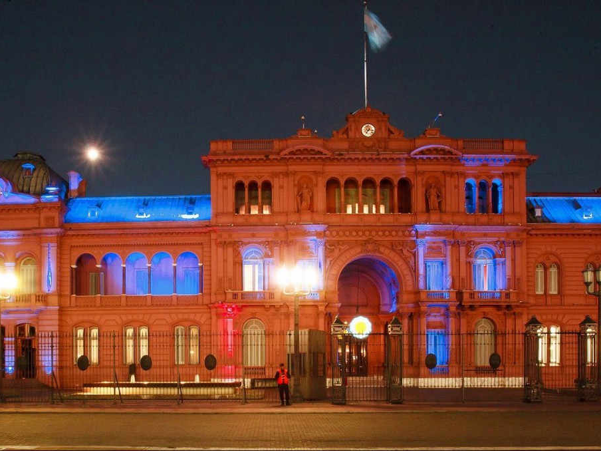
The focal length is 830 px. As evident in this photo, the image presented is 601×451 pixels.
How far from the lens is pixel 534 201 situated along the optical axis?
189ft

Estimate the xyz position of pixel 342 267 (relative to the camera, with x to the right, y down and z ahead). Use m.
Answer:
(2.69, 2.69, 52.78)

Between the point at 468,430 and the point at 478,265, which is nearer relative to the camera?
the point at 468,430

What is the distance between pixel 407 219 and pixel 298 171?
7.64 metres

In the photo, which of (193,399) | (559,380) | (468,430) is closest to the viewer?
(468,430)

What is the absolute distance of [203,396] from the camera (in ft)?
125

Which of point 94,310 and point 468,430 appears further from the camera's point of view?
point 94,310

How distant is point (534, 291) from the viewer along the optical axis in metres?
54.0

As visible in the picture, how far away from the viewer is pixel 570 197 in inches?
2309

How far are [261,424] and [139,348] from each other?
28.5 m

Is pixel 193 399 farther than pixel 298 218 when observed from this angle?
No

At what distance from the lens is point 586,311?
53961 mm

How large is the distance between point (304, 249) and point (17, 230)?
18.9 meters

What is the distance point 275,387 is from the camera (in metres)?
42.1

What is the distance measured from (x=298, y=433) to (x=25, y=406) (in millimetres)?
14420

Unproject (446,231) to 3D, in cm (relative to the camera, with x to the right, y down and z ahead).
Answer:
(923, 40, 5210)

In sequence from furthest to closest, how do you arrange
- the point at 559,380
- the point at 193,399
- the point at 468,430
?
the point at 559,380, the point at 193,399, the point at 468,430

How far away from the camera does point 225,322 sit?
173 ft

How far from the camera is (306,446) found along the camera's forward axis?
2277cm

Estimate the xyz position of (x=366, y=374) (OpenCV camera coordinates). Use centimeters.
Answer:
(452, 1014, 5641)

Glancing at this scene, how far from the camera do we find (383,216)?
52.8 meters

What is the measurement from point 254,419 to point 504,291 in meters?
26.9

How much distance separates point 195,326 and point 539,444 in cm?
3464
